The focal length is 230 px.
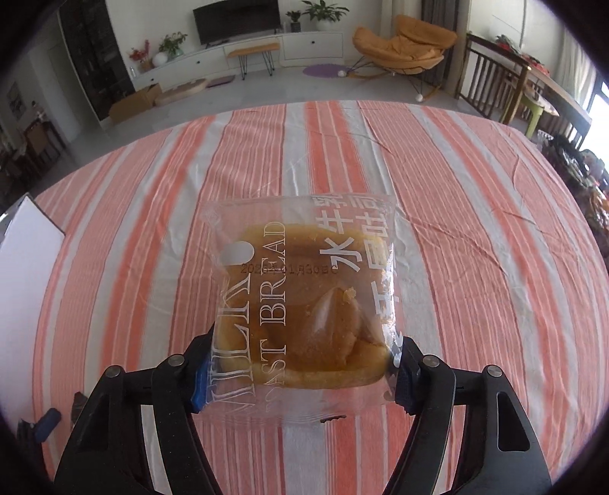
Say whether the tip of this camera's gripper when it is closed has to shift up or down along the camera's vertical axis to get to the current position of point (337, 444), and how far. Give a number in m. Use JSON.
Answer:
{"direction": "down", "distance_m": 0.082}

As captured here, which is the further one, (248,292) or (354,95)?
(354,95)

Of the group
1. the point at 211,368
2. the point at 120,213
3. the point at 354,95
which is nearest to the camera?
the point at 211,368

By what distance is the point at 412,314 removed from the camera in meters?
0.15

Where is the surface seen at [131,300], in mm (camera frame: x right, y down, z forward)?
(-150, 43, 165)

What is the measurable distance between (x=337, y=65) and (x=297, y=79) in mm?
607

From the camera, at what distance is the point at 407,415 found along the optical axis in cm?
11.2

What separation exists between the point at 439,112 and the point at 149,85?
2.89 meters

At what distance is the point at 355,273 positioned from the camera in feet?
0.32

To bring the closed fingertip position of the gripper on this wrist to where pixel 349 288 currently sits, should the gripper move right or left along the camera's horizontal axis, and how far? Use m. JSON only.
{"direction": "right", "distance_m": 0.019}

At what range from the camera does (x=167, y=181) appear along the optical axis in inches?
9.42

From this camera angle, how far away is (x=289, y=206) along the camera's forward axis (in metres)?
0.13

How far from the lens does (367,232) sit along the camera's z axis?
113 millimetres

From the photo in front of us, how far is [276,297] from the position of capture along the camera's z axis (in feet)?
0.30

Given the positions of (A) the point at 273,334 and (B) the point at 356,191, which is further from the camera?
(B) the point at 356,191

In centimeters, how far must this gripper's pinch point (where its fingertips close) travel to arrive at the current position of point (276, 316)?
4.5

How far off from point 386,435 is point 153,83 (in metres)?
3.13

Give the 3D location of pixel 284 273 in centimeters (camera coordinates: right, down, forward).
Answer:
(-0.7, 0.9, 9.7)

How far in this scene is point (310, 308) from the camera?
8.9cm

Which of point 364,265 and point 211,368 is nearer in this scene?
point 211,368

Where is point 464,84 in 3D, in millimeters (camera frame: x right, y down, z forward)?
(1442, -1478, 1280)

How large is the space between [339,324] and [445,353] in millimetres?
105

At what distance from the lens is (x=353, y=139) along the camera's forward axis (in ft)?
0.82

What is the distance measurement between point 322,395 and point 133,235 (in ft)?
0.77

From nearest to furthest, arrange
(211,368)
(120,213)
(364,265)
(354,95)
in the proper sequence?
1. (211,368)
2. (364,265)
3. (120,213)
4. (354,95)

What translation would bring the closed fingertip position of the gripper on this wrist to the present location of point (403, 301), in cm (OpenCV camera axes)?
(7.1, -0.2, 2.2)

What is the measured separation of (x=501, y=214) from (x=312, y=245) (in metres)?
0.23
